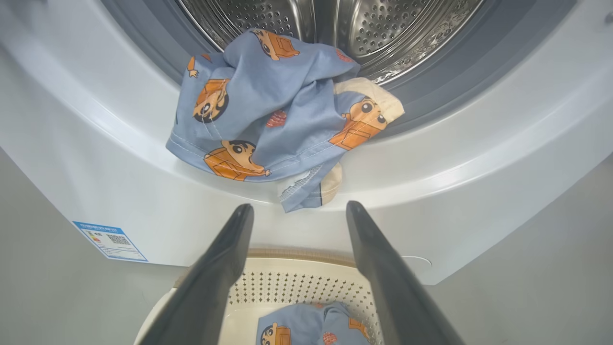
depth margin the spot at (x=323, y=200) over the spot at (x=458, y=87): 51 millimeters
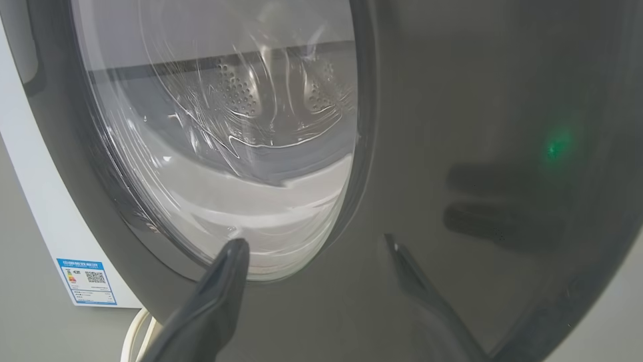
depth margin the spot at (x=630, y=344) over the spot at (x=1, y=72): 325 millimeters
